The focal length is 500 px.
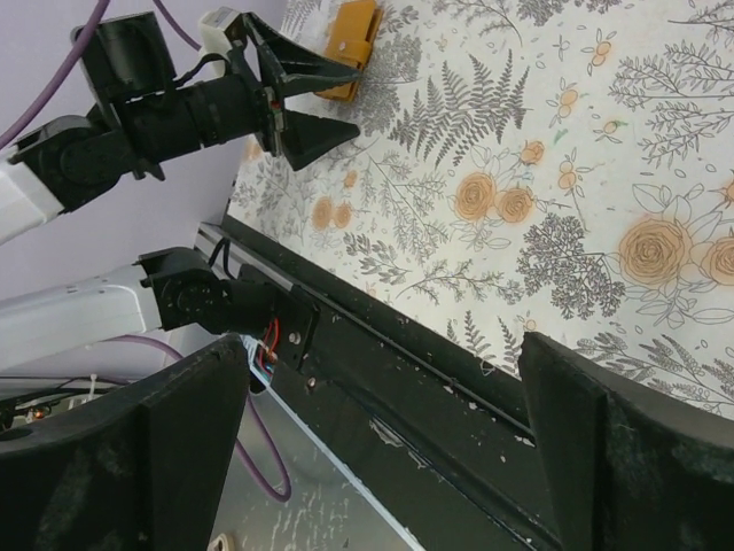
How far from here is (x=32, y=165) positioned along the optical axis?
1.338 feet

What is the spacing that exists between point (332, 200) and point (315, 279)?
0.291 ft

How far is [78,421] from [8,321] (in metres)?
0.434

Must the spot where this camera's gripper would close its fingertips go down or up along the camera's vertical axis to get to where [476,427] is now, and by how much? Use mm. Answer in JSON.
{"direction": "down", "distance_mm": 91}

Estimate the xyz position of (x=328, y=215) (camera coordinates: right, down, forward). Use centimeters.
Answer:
(-4.2, -6.6, 54.9)

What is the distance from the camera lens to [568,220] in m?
0.328

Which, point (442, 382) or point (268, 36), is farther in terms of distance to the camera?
point (268, 36)

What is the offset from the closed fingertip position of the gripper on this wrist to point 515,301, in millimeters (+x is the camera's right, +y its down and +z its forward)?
(101, -2, 201)

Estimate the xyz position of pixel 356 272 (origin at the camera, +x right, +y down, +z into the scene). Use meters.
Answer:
(-0.010, -0.003, 0.496)

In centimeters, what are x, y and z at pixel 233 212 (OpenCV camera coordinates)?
(-19.8, -9.3, 74.6)

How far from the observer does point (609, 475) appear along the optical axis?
3.48 inches

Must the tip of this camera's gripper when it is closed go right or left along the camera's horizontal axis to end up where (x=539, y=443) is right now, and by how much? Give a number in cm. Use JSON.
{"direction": "right", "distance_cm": 4.1}

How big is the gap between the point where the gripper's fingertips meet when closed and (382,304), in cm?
31.2

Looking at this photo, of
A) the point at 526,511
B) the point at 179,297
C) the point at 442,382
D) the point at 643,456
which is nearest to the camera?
the point at 643,456

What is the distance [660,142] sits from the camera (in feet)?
0.948

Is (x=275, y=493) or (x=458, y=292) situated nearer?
(x=458, y=292)

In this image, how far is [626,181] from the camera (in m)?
0.301

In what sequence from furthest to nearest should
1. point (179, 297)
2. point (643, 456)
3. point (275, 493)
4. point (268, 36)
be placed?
point (275, 493) > point (179, 297) > point (268, 36) > point (643, 456)

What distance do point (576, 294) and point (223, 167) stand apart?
2.186ft

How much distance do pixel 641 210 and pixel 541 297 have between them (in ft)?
0.272

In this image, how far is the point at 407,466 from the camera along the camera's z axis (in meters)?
0.398

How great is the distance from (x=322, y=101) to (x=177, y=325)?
30.8cm

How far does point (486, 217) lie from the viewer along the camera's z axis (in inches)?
14.99

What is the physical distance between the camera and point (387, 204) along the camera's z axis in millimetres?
475

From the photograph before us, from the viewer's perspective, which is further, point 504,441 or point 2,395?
point 2,395

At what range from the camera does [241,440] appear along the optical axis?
0.613 metres

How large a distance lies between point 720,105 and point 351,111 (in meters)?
0.362
